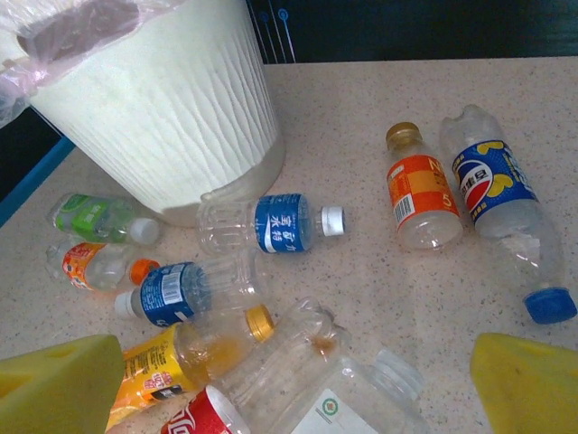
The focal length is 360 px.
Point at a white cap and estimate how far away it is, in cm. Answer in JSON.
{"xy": [331, 214], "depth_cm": 36.2}
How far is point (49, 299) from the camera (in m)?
0.459
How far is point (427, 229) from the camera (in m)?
0.324
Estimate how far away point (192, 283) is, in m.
0.339
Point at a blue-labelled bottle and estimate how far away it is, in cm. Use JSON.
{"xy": [175, 293], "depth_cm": 33.5}
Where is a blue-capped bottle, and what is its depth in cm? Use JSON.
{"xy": [510, 219], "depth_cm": 29.7}
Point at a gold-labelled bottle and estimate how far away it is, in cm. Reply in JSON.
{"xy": [426, 214], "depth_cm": 31.6}
